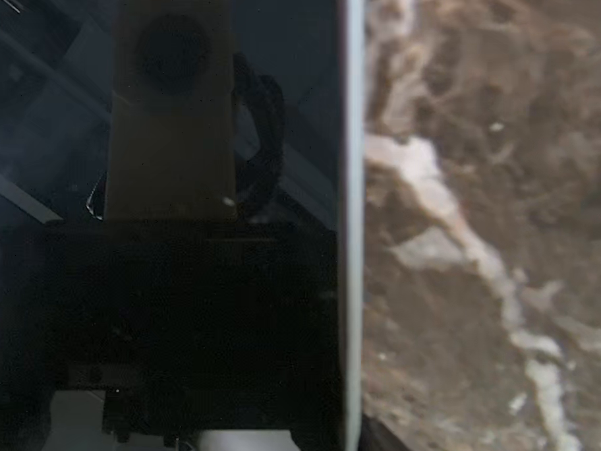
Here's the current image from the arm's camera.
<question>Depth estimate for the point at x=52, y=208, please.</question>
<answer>0.071 m</answer>
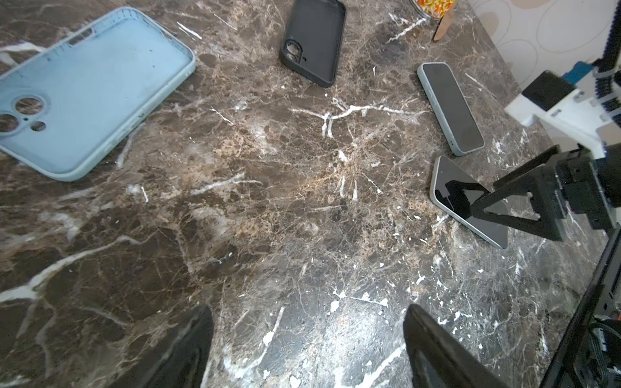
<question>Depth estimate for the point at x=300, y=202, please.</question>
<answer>0.217 m</answer>
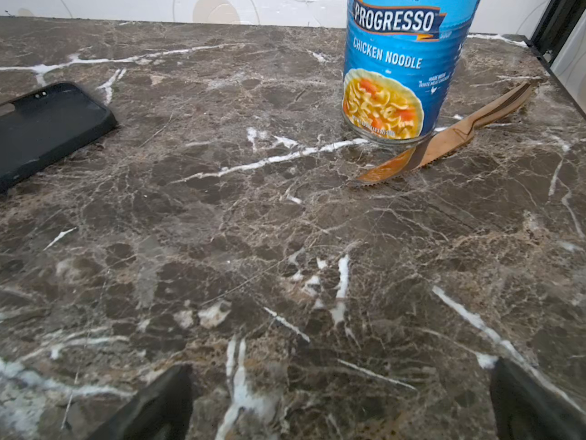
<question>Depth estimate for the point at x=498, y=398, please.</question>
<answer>0.083 m</answer>
